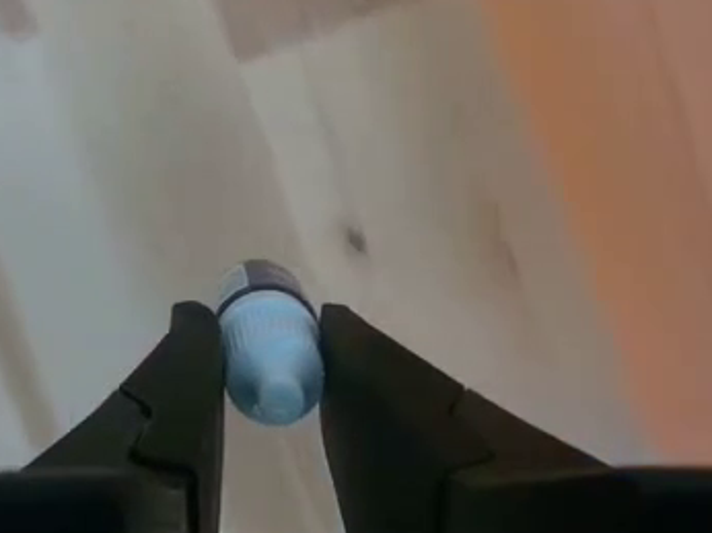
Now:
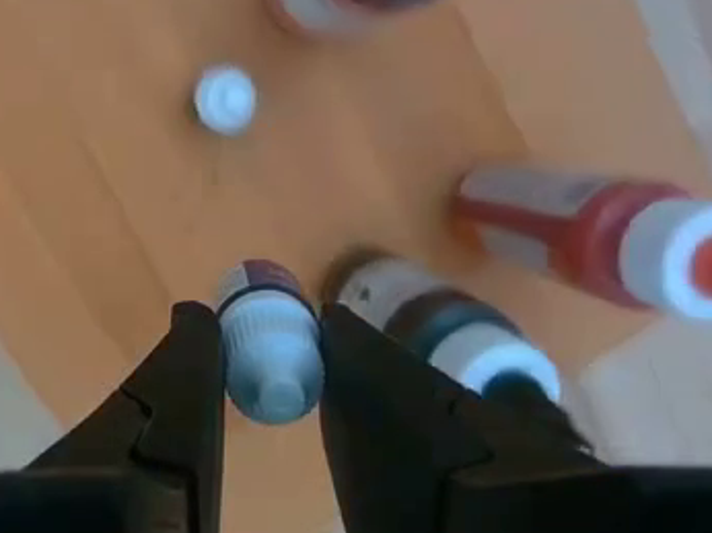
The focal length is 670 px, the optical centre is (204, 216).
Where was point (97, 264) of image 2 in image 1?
[606, 172]
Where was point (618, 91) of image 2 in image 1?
out of view
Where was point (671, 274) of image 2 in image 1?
out of view
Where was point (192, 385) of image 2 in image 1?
on the gripper
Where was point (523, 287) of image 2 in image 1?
out of view
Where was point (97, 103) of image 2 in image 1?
out of view
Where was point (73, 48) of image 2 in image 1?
out of view
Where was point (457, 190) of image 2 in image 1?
out of view
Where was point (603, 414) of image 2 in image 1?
out of view
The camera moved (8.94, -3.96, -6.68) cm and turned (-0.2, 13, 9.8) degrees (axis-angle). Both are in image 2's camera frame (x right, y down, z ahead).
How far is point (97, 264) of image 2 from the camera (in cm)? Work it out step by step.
Same point in image 1: (606, 172)
Lens distortion: small
Corrected for the turn = (606, 172) rotated by (0.2, -13, -9.8) degrees = (410, 125)
Parallax in x = 410 − 97 = 313 px
Pixels from centre = 410 − 204 = 206 px
Depth = (focal length × move right − pixels from centre × move ahead) / parallax = (670 × 8.94 − 206 × (-6.68)) / 313 = (5989.8 − (-1376.08)) / 313 = 7365.88 / 313 = 23.5 cm
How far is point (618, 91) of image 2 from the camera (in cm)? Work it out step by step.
Same point in image 1: out of view, so can't triangulate
Estimated depth ≈ 24.6 cm
